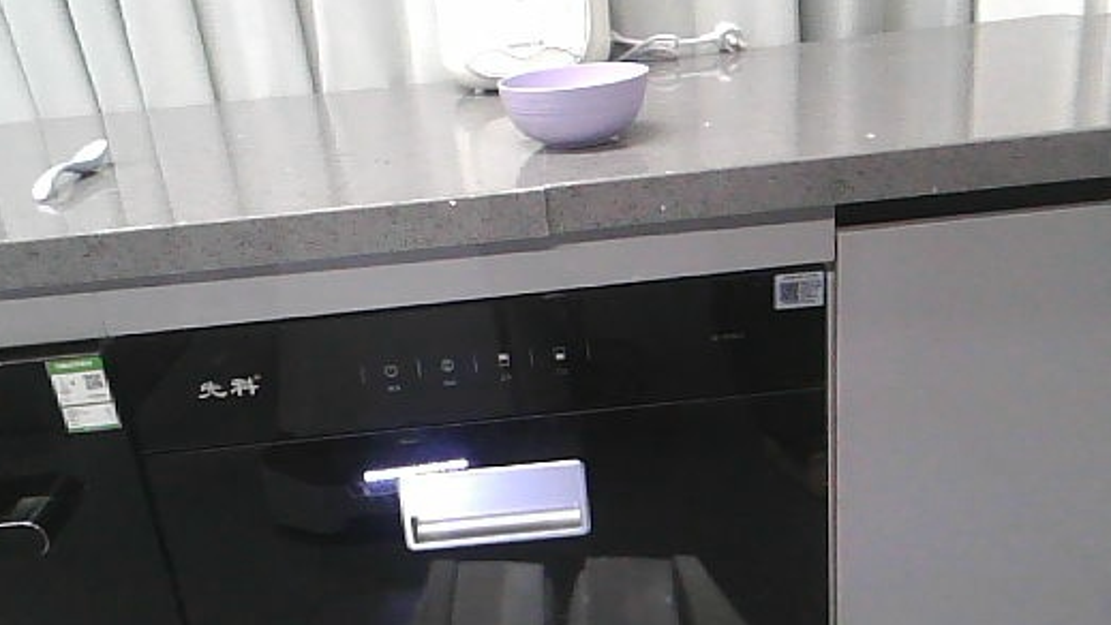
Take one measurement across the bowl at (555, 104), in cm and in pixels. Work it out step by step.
Actual size ≈ 11.8 cm
Edge pixels: (504, 104), (641, 104)
Size in pixels = 641 - 504 = 137 px
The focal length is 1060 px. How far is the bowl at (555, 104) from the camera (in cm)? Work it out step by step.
Distance = focal length · actual size / size in pixels = 1060 · 11.8 / 137 = 91.3 cm
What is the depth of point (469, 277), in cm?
85.8
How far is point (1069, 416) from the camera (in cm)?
91.7
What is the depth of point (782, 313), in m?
0.879
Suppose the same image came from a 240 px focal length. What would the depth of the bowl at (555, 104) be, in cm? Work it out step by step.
Distance = focal length · actual size / size in pixels = 240 · 11.8 / 137 = 20.7 cm
